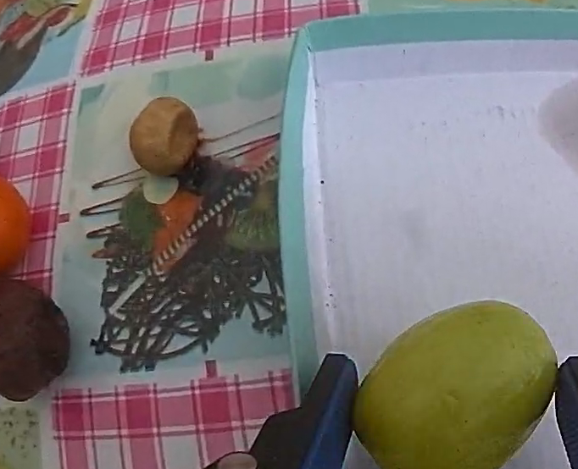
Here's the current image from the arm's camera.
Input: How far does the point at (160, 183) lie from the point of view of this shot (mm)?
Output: 183 mm
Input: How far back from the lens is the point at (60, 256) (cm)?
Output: 17.9 cm
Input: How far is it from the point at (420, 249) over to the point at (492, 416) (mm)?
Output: 69 mm
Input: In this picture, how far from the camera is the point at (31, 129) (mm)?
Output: 202 mm
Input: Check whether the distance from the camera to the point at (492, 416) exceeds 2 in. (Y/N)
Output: Y
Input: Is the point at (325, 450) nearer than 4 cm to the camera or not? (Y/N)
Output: N
